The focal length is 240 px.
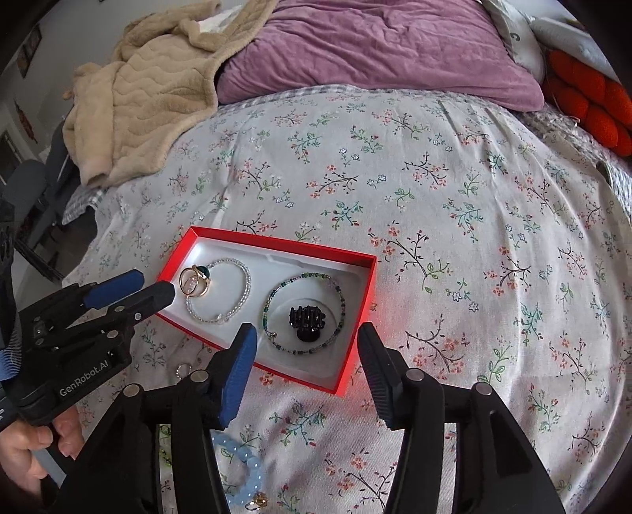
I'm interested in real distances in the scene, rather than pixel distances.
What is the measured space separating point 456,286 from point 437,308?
0.03 m

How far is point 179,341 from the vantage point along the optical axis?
8.69 inches

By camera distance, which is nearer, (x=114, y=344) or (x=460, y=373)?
(x=114, y=344)

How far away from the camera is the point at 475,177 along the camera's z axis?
0.23 metres

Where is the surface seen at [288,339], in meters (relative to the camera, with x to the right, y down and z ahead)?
(-0.015, 0.051, 0.166)

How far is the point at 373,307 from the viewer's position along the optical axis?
19.9 centimetres

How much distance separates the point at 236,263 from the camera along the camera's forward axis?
21.0 centimetres

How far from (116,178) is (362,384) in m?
0.71

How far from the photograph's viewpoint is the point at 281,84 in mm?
437

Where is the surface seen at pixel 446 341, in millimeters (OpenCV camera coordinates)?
(110, 58, 165)

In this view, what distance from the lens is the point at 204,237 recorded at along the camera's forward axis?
0.749 ft

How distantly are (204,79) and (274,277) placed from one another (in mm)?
542

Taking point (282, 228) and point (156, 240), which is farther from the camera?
point (156, 240)

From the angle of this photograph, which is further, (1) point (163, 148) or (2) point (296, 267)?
(1) point (163, 148)

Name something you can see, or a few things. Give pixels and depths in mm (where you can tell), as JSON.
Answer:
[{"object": "beige quilted fleece blanket", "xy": [150, 102], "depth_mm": 442}, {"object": "purple velvety pillow", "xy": [375, 55]}, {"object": "small black toothed hair clip", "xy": [306, 318], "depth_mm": 156}, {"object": "pale blue chunky bead bracelet", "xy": [244, 470]}]

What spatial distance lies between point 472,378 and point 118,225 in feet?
2.10

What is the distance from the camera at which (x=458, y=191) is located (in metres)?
0.23

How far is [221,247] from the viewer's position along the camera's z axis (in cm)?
21.9
